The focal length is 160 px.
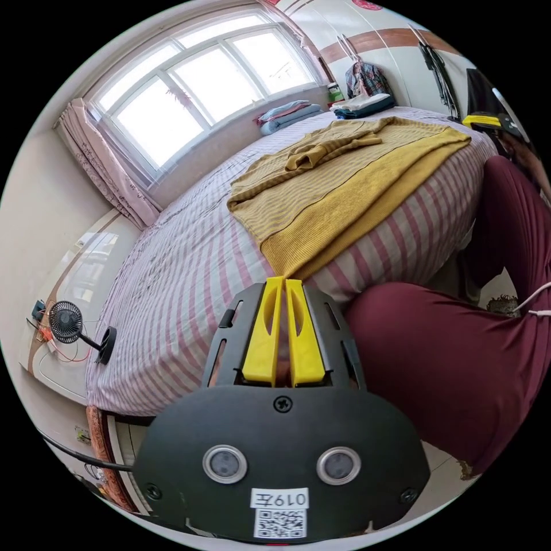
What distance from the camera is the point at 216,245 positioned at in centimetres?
35.7

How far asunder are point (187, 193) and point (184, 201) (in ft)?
1.174

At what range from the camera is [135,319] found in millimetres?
374

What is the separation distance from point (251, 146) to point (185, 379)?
181.7 centimetres

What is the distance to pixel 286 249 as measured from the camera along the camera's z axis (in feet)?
0.696

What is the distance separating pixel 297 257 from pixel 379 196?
0.502 ft

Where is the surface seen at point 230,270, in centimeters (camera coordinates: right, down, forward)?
(-7.6, -1.3, 25.5)

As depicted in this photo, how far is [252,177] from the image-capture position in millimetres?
510

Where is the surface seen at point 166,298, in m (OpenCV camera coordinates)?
(-0.258, 0.046, 0.324)

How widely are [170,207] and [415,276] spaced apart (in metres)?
1.971

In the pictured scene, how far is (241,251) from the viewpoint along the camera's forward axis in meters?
0.273

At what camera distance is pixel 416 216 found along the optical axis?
17.6 centimetres

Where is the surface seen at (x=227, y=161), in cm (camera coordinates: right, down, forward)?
(-50.2, -116.4, 132.0)

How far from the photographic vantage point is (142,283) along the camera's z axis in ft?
1.750

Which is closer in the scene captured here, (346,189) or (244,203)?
(346,189)

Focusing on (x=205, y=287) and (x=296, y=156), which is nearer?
(x=205, y=287)

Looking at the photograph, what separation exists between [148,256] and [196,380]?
31.09 inches

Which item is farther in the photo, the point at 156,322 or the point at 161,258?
the point at 161,258

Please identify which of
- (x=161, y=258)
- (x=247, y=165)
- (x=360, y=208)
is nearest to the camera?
(x=360, y=208)

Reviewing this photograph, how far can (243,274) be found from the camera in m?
0.236

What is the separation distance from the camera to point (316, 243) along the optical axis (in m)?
0.198

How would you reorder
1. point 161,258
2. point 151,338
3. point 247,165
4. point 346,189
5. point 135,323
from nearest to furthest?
point 346,189 < point 151,338 < point 135,323 < point 161,258 < point 247,165

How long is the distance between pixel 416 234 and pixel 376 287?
11.8cm
